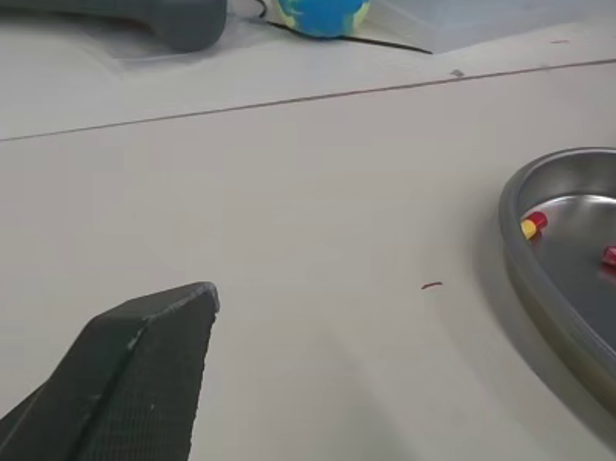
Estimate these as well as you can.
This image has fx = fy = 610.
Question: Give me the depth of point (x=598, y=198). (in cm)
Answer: 25.0

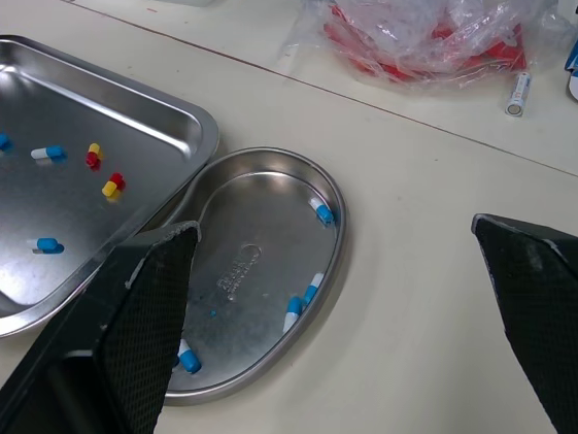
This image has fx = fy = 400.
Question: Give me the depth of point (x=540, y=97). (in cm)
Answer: 34.2

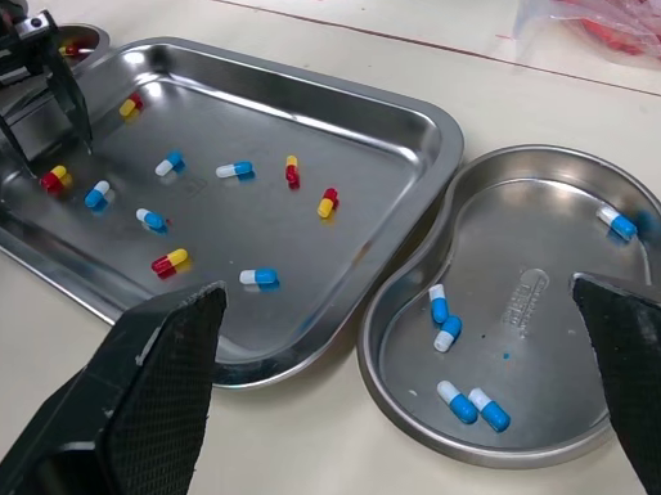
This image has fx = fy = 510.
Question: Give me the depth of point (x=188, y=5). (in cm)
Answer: 50.6

